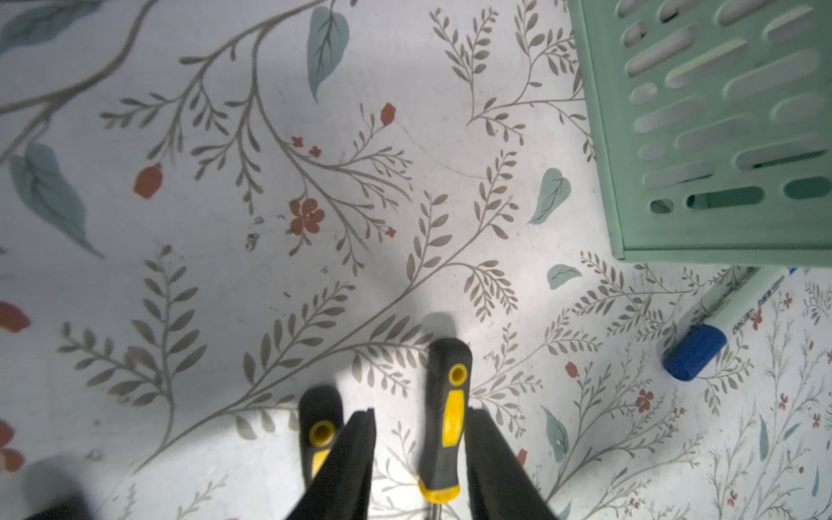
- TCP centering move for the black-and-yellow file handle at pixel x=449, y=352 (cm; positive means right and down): +1.3, -0.5
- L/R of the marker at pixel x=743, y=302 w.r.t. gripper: right
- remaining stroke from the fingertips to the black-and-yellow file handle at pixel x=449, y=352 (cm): 2.6
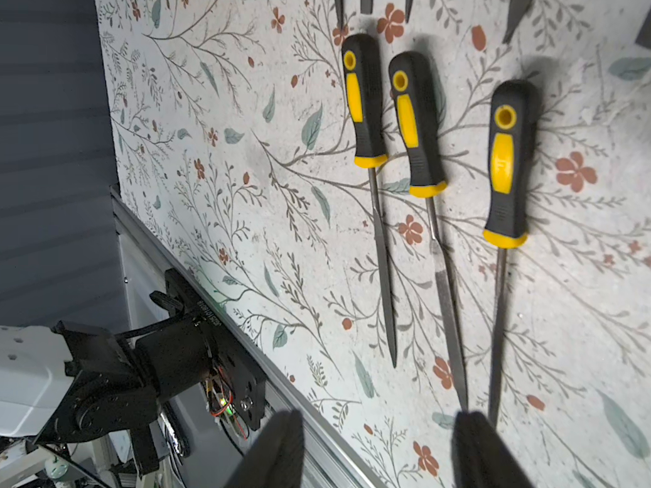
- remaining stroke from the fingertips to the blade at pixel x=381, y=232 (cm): 13.5
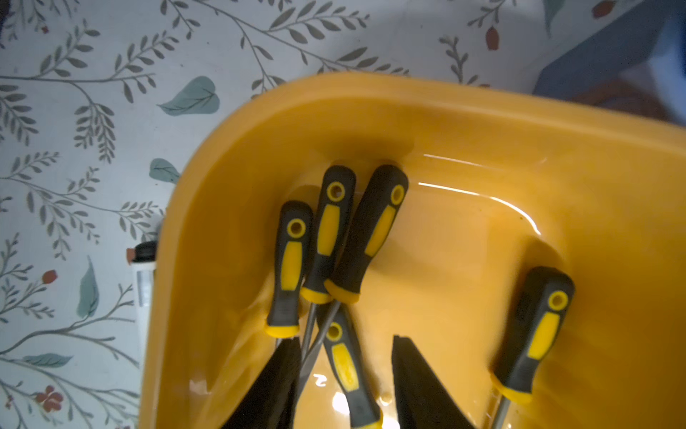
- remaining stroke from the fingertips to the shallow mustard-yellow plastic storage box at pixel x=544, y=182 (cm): 3.4
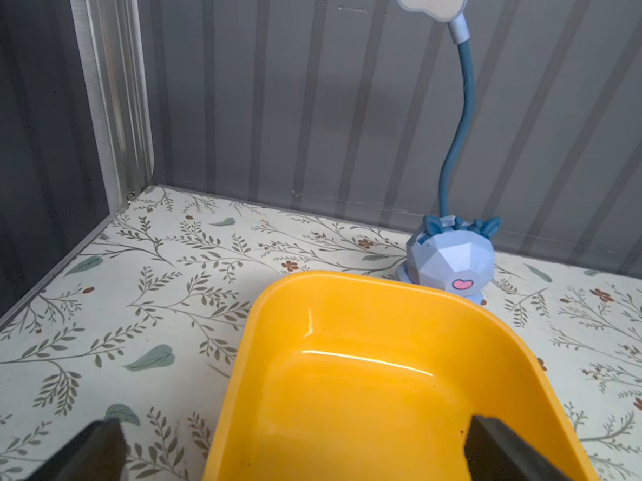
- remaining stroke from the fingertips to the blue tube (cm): 17.0
